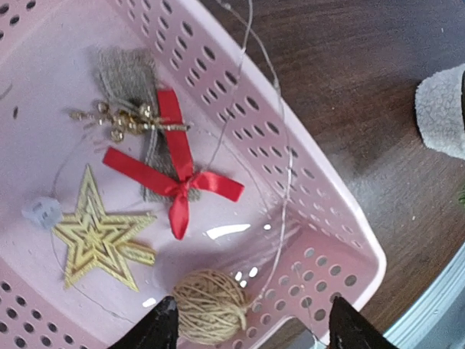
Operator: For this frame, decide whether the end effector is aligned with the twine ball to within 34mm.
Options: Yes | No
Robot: No
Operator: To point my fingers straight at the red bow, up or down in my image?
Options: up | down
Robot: up
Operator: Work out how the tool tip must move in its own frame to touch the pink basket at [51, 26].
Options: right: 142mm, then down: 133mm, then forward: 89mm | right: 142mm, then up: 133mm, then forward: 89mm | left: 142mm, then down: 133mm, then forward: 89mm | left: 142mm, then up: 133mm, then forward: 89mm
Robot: left: 142mm, then up: 133mm, then forward: 89mm
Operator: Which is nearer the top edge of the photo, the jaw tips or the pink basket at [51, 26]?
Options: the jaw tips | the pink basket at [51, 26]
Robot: the pink basket at [51, 26]
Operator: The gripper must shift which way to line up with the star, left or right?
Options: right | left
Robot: left
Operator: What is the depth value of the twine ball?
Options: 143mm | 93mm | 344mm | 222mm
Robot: 143mm
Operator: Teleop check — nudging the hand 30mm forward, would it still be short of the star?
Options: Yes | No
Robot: Yes
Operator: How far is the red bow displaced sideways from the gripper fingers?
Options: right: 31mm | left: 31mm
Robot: left: 31mm
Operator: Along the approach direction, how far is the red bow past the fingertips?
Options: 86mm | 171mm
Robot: 86mm
